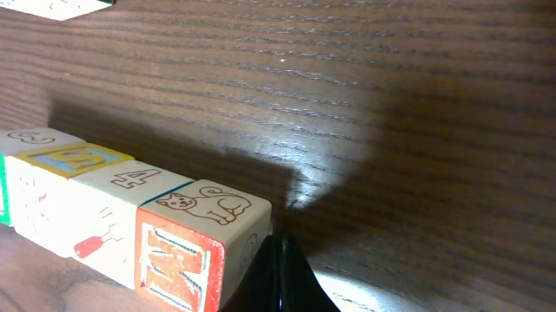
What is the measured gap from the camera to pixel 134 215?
84 mm

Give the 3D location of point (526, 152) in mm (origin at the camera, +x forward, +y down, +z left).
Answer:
(67, -1, -61)

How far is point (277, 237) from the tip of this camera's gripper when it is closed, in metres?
0.007

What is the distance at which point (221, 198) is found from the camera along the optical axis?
0.310 ft

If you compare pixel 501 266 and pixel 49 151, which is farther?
pixel 49 151

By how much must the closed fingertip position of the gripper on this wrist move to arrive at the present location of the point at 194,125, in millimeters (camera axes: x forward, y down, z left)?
(7, -46, 29)

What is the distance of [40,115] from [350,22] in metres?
0.15

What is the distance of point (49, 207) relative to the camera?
0.10 meters

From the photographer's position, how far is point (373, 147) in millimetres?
80

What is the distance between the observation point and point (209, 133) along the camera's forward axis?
10.0 centimetres

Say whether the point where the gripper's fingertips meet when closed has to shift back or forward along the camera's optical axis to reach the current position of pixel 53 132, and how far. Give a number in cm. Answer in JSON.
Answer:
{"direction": "forward", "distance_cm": 3.2}

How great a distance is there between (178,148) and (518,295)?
11.3 cm

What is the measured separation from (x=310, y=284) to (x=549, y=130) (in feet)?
0.22

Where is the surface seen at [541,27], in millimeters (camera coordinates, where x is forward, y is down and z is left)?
(62, -28, -59)

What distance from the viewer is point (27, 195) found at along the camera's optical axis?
0.331 ft

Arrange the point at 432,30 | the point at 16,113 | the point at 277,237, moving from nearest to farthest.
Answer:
1. the point at 432,30
2. the point at 277,237
3. the point at 16,113

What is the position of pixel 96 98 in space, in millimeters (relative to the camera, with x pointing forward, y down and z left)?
(117, -24, 75)

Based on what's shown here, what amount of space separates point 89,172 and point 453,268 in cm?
12.0

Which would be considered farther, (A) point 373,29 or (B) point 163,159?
(B) point 163,159

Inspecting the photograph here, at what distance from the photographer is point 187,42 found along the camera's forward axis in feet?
0.32

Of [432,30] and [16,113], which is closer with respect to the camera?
[432,30]

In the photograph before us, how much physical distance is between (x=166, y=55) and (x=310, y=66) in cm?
5.3

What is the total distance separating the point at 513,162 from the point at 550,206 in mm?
13

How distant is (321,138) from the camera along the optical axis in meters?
0.09

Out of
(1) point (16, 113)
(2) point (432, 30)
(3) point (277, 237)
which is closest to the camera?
(2) point (432, 30)

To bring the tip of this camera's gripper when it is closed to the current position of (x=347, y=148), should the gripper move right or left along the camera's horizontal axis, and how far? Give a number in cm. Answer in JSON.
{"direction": "right", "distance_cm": 2.1}

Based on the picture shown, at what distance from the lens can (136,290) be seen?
0.09 m
